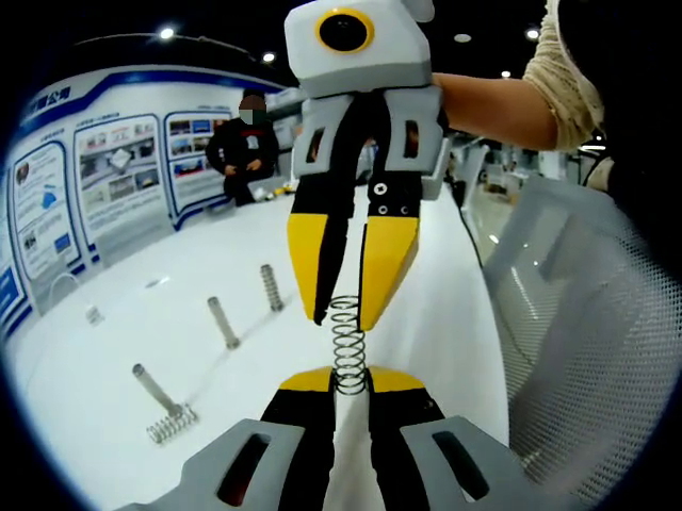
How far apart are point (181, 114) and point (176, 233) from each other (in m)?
1.777

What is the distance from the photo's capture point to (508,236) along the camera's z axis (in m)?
0.257

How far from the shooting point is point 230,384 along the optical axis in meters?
0.159

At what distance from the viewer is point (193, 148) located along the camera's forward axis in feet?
5.860

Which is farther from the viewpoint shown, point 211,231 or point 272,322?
point 211,231

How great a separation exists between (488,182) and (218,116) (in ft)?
19.211

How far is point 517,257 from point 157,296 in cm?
59.6

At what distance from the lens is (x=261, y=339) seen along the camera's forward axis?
0.215 m

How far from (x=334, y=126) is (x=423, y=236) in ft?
1.254

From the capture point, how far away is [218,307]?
0.185m

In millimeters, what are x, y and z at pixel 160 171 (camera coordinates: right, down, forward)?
(-1771, -853, 1495)

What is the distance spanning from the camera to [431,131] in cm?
8.9

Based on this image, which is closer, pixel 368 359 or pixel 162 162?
pixel 368 359

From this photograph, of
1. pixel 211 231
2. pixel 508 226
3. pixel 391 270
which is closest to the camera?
pixel 391 270

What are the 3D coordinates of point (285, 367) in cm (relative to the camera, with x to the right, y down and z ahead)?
(-5.3, 9.4, 17.9)

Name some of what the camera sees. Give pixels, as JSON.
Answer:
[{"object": "thin steel coil spring", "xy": [347, 342]}]

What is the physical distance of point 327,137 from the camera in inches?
4.16

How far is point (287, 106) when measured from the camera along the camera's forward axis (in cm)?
220.2
